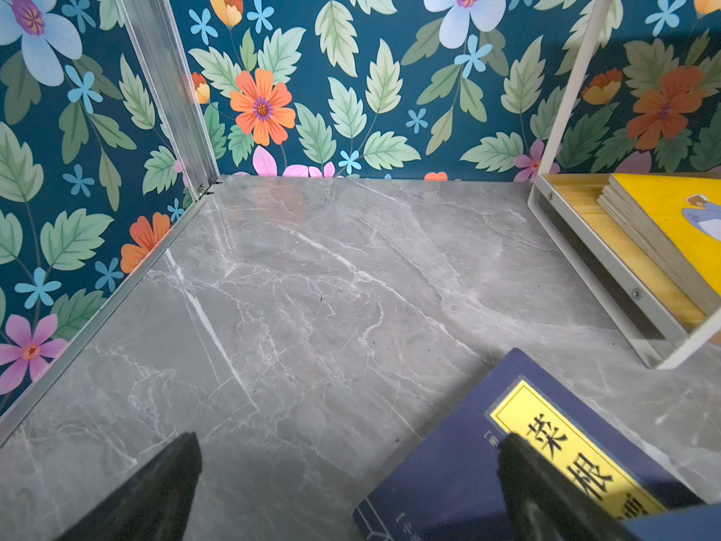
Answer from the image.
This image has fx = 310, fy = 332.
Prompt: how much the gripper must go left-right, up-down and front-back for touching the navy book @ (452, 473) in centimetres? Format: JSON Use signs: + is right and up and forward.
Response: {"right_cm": 5.2, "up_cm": -6.2, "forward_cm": 3.3}

